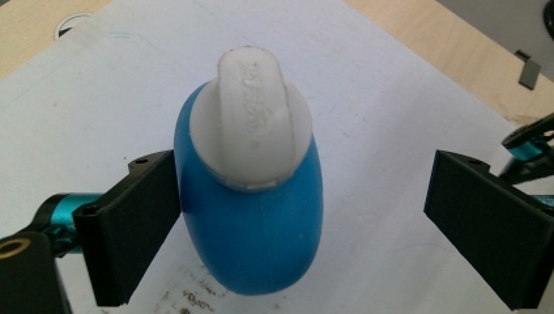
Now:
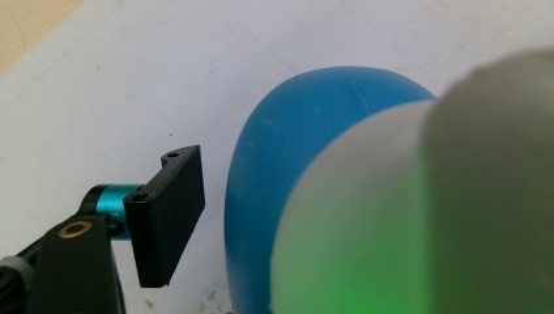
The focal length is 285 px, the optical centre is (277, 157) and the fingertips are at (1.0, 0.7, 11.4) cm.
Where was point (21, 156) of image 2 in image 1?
out of view
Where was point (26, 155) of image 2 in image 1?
out of view
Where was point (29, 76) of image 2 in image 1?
out of view
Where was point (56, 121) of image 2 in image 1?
[12, 151]
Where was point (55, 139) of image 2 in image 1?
[10, 168]
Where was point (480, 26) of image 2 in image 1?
[363, 67]
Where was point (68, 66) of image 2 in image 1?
[25, 103]
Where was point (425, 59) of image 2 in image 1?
[328, 90]
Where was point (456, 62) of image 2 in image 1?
[350, 91]
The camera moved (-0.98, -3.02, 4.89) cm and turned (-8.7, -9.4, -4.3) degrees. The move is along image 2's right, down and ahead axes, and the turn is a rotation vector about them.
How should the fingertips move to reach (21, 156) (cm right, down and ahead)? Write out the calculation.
Same point in image 1: out of view, so can't triangulate
Depth ≈ 21.7 cm
Right of the camera ≈ -19.7 cm
Down from the camera ≈ -0.1 cm
Offset = (right, down, depth) - fingertips = (-19.7, -0.1, 21.7) - (1.0, 0.7, 11.4) = (-20.7, -0.8, 10.3) cm
If I closed now, would that point be between the fingertips? no
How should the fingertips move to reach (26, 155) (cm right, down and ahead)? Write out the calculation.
Same point in image 1: out of view, so can't triangulate
Depth ≈ 21.8 cm
Right of the camera ≈ -19.4 cm
Down from the camera ≈ -0.2 cm
Offset = (right, down, depth) - fingertips = (-19.4, -0.2, 21.8) - (1.0, 0.7, 11.4) = (-20.4, -0.9, 10.4) cm
If I closed now, would that point be between the fingertips? no
